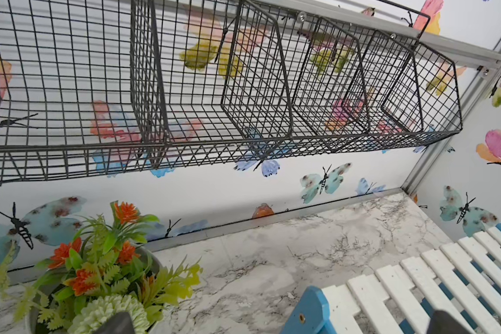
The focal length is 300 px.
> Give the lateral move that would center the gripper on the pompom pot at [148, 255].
15.0 centimeters to the left
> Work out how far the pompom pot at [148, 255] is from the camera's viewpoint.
35.3 centimeters
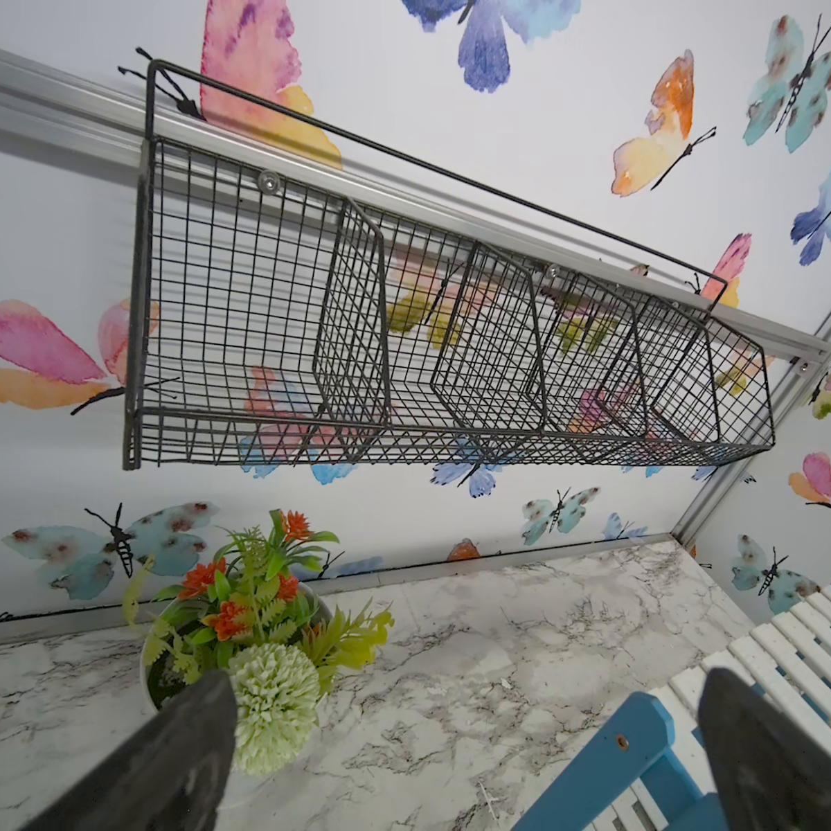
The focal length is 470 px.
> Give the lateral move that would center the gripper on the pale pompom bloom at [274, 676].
10.7 centimeters to the left
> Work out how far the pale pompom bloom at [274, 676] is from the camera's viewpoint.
27.1 centimeters
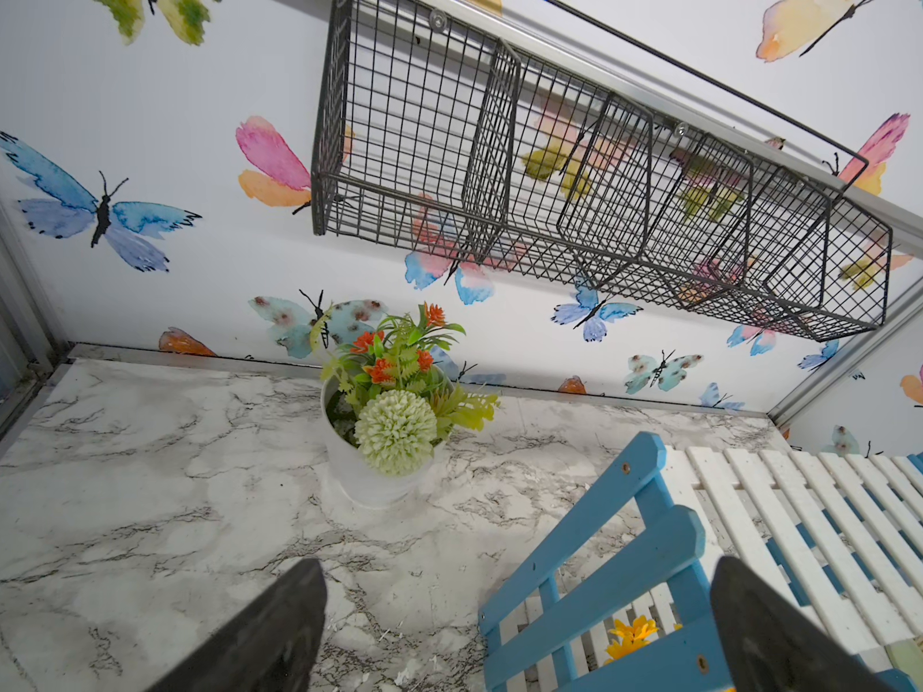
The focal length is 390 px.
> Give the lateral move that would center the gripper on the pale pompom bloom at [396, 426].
8.9 centimeters to the left
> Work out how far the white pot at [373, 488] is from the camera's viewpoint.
37.4 centimeters
